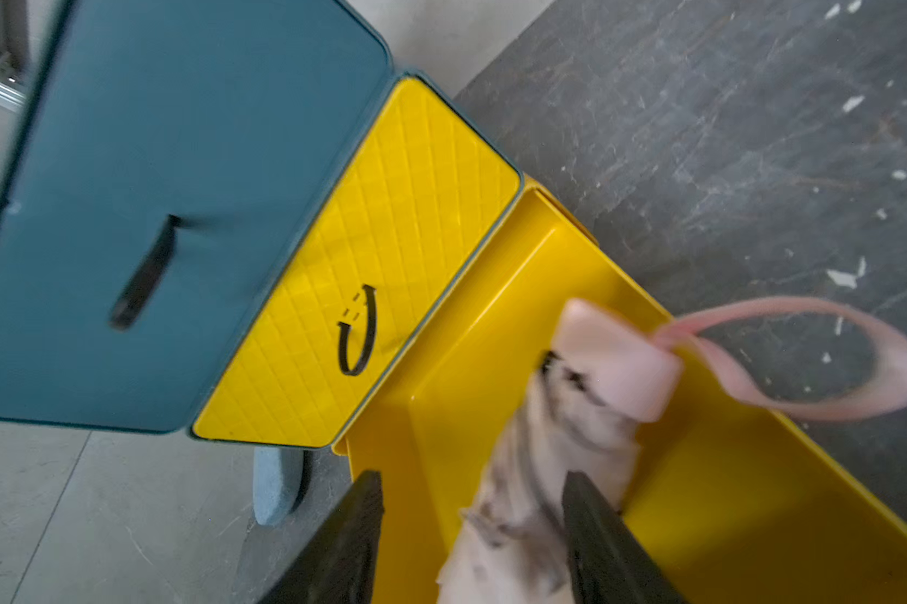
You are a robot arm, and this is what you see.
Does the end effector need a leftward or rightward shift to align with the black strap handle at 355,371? Left.
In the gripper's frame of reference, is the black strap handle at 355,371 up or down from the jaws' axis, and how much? Down: 2.5 cm.
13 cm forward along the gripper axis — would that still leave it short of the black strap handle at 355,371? No.
